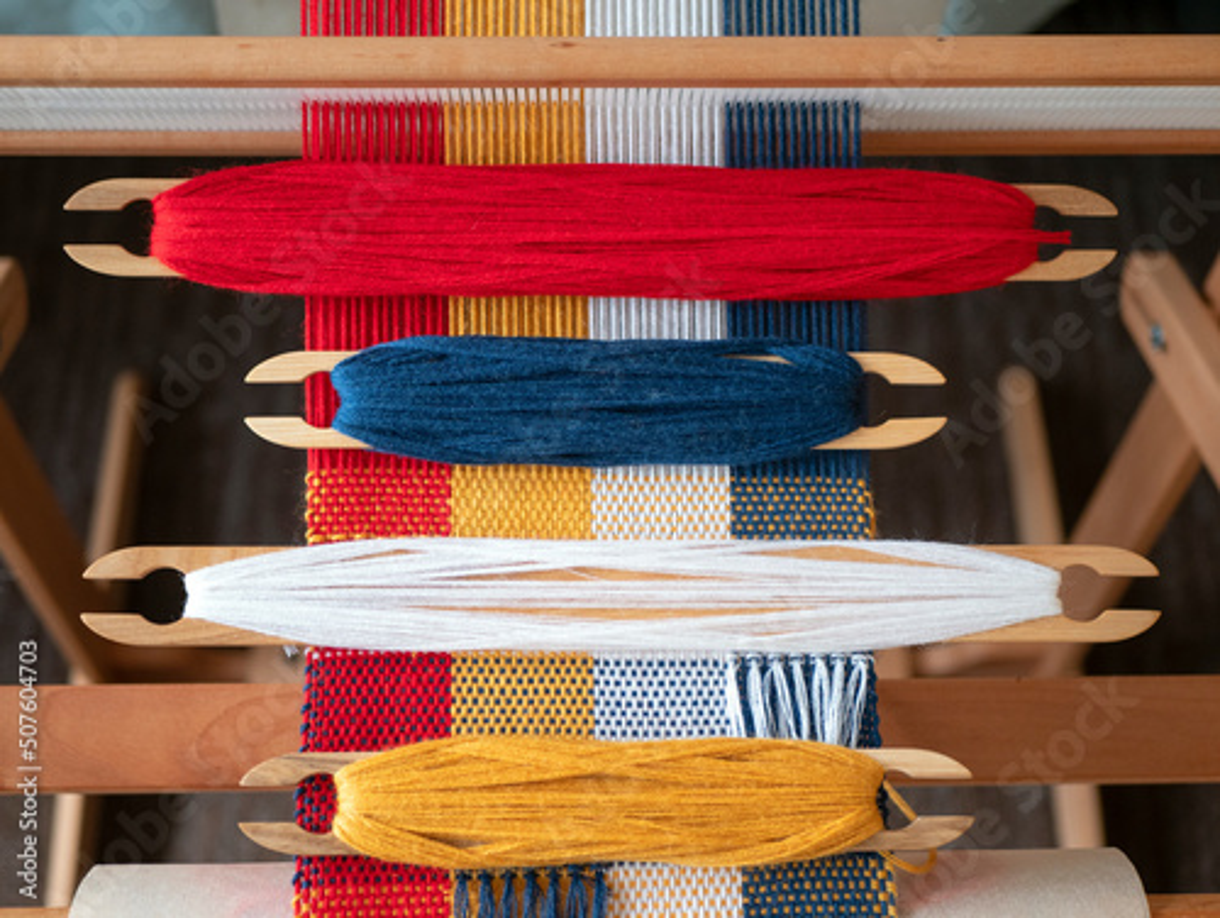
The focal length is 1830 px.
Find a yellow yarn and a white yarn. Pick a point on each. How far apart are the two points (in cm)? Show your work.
Yellow yarn: pixel (606, 802), depth ~ 57.7 cm
White yarn: pixel (596, 604), depth ~ 59.9 cm
Difference across the image ~ 6.1 cm
Depth difference = 59.9 - 57.7 = 2.2 cm
Distance = sqrt(difference across the image**2 + depth difference**2) = sqrt(6.1**2 + 2.2**2) = 6.5 cm
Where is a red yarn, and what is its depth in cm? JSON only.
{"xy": [599, 228], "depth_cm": 60.4}
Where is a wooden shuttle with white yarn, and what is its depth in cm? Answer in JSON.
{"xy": [640, 606], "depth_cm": 60.0}
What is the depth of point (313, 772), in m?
0.581
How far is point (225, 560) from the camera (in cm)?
60.0
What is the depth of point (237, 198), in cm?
60.2
